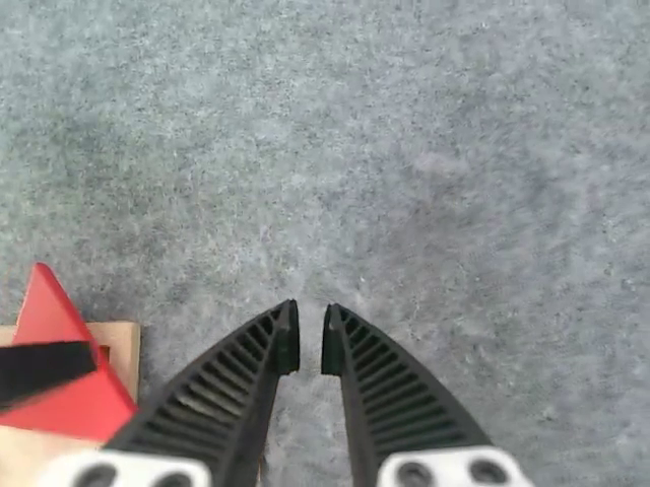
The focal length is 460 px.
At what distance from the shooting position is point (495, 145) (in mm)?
232

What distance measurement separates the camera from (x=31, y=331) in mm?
196

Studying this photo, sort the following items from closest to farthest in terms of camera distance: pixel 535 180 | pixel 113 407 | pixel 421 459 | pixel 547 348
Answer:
pixel 421 459 → pixel 113 407 → pixel 547 348 → pixel 535 180

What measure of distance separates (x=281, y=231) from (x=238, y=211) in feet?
0.079

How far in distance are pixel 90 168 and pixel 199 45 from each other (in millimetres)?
87

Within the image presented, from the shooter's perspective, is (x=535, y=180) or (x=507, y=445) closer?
(x=507, y=445)

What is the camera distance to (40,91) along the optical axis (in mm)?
243

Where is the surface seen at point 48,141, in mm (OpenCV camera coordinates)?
(-147, -53, 236)

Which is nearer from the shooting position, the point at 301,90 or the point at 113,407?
the point at 113,407

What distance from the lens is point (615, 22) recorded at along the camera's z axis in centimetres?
25.1

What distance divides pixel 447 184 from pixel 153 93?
0.159 metres

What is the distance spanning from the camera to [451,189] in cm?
22.7

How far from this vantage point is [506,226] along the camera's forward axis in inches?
8.73

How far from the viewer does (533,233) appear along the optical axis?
0.221m

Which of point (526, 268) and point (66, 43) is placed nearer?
point (526, 268)

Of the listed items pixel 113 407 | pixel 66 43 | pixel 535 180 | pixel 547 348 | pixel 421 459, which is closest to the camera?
pixel 421 459

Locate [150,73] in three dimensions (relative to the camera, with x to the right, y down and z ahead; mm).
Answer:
(-98, -91, 245)

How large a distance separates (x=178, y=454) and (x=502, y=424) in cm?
16.4

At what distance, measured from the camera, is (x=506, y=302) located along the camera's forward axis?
0.212 metres

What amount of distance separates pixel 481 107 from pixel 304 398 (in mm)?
169

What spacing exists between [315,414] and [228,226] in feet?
0.316

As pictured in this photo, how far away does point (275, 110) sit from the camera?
0.781 ft

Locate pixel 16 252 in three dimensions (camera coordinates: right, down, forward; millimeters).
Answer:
(-153, 4, 221)
